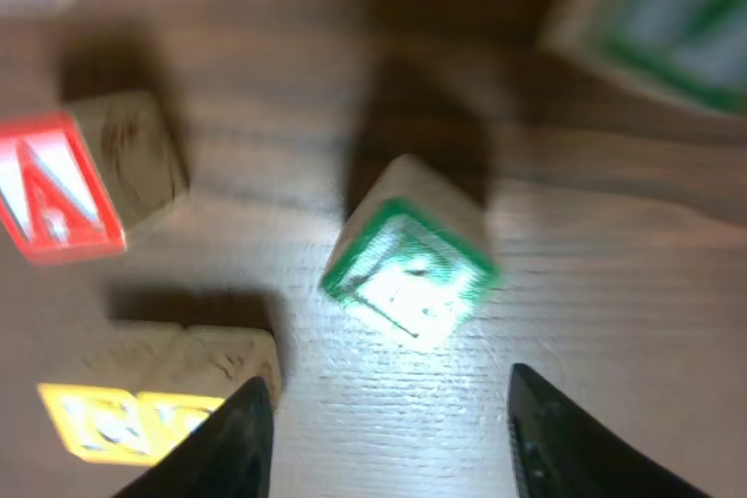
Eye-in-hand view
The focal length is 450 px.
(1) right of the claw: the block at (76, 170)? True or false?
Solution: false
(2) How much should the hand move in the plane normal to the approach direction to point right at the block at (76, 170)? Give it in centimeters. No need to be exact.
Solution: It's 6cm left and 5cm up in the gripper's frame.
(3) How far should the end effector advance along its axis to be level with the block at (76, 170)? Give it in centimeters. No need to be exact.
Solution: About 2cm along the axis.
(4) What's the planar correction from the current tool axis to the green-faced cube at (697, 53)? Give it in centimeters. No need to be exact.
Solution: Shift 5cm right and 7cm up.
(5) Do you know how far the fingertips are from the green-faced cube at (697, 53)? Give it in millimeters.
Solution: The gap is 87mm.
